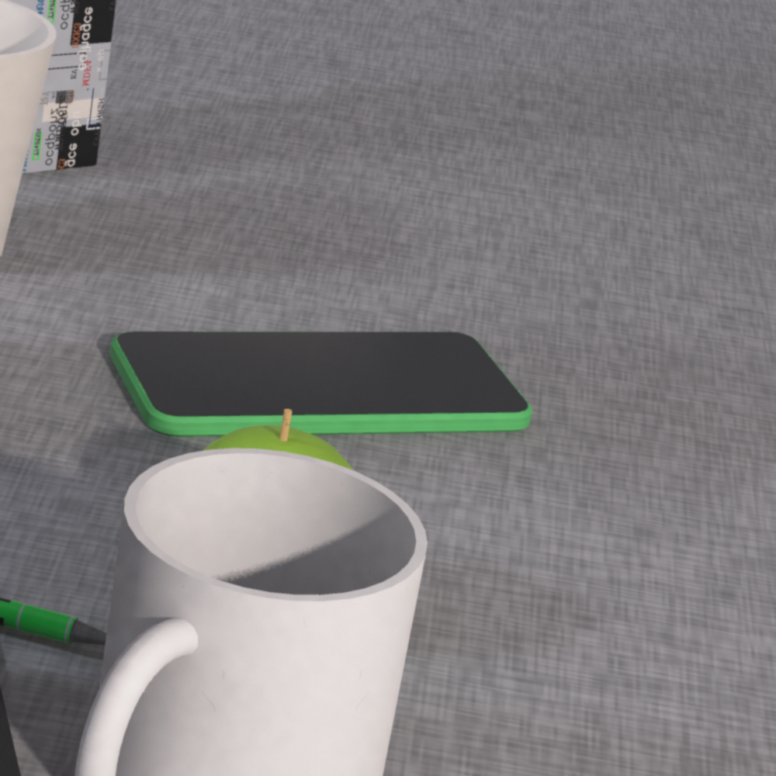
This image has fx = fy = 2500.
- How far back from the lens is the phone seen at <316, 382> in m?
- 0.937 m.
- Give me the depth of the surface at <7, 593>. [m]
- 0.783 m.
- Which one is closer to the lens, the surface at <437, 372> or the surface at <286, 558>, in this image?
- The surface at <286, 558>.
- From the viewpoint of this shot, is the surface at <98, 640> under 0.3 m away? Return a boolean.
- False
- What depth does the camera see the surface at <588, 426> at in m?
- 0.960 m.
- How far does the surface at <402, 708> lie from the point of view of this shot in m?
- 0.760 m.
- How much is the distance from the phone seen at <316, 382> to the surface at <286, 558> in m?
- 0.236 m.
